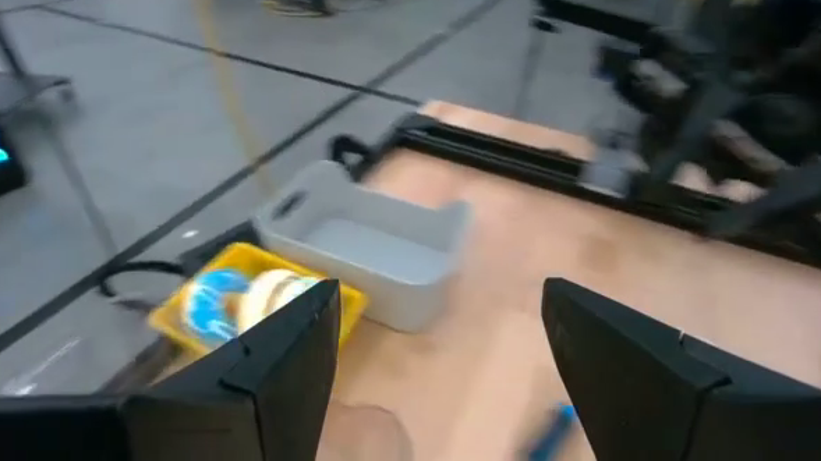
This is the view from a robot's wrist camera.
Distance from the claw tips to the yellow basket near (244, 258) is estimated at 37.9 cm.
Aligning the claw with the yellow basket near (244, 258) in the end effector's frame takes 16.5 cm left and 13.9 cm down.
